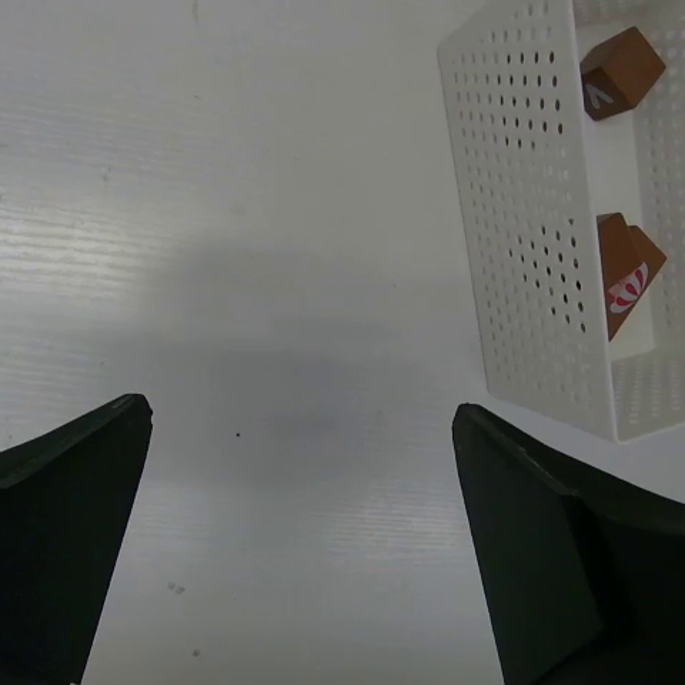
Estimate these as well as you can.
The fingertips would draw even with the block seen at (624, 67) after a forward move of 0.217m.
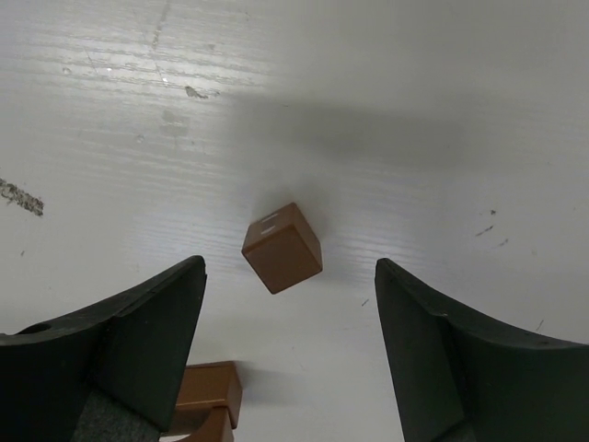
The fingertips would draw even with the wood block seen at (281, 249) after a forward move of 0.018m.
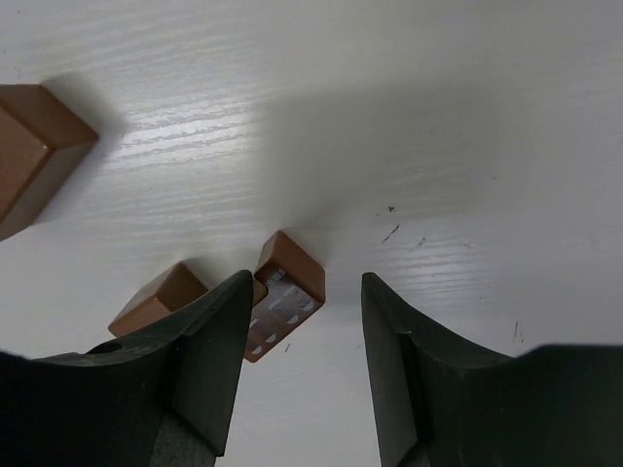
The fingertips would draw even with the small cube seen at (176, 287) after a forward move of 0.005m.
